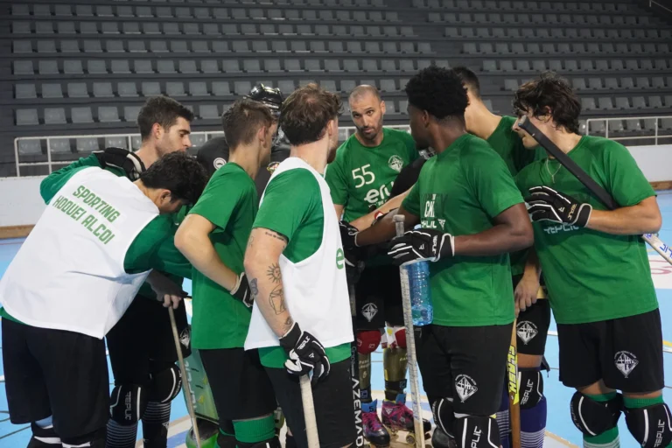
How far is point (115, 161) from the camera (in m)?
2.955
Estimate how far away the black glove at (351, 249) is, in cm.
305.0
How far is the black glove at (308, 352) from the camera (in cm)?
244.0
